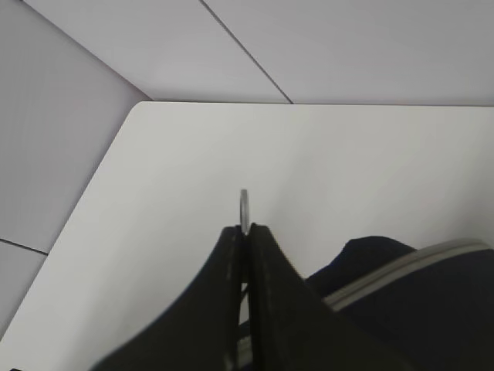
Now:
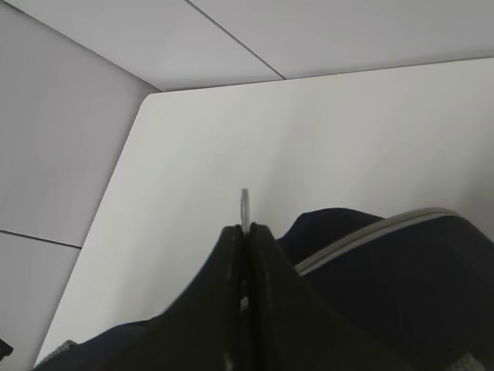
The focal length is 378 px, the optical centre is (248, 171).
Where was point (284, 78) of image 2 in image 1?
[292, 102]
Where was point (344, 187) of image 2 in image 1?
[356, 215]
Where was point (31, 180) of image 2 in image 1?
[4, 176]
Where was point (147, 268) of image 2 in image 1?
[127, 282]
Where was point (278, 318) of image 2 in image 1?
on the gripper
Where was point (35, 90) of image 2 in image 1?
[22, 83]
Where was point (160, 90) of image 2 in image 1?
[151, 99]
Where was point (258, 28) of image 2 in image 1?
[280, 51]
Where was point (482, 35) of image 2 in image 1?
out of view
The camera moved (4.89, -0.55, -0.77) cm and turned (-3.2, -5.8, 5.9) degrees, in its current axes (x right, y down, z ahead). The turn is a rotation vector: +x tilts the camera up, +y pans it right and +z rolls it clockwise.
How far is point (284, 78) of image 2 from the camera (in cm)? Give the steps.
Same point in image 1: (292, 102)
Lens distortion: small
Corrected for the turn = (292, 102) rotated by (3.2, 5.8, -5.9) degrees = (323, 72)
Shift in x = 323 − 284 = 39 px
Pixels from centre = 323 − 248 = 75 px
Depth = (focal length × move right − pixels from centre × move ahead) ÷ shift = (378 × 4.89 − 75 × (-0.77)) ÷ 39 = (1848.42 − (-57.75)) ÷ 39 = 1906.17 ÷ 39 = 48.9 cm
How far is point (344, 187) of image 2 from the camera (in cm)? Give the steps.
Same point in image 1: (356, 215)
Lens distortion: small
Corrected for the turn = (356, 215) rotated by (3.2, 5.8, -5.9) degrees = (401, 181)
Shift in x = 401 − 344 = 57 px
Pixels from centre = 401 − 248 = 153 px
Depth = (focal length × move right − pixels from centre × move ahead) ÷ shift = (378 × 4.89 − 153 × (-0.77)) ÷ 57 = (1848.42 − (-117.81)) ÷ 57 = 1966.23 ÷ 57 = 34.5 cm
